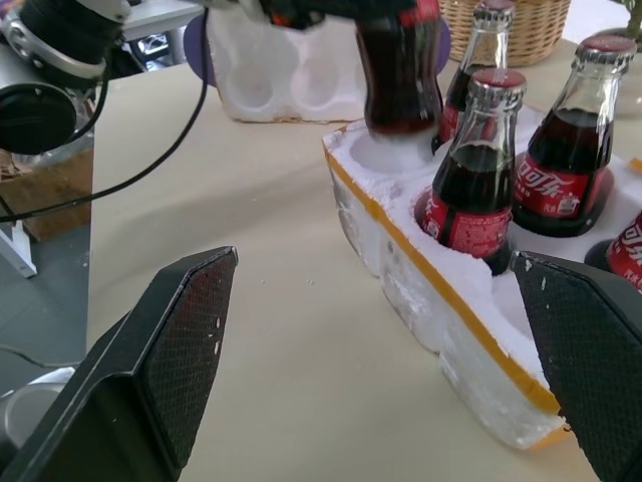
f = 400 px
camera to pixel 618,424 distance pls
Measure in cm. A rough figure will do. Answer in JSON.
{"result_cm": 6}
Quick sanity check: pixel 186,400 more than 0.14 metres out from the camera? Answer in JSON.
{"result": false}
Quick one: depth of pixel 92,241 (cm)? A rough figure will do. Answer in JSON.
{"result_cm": 43}
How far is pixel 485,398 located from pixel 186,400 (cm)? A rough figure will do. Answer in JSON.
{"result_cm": 20}
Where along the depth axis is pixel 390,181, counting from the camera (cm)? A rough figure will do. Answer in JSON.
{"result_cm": 28}
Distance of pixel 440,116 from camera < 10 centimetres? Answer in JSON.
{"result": false}
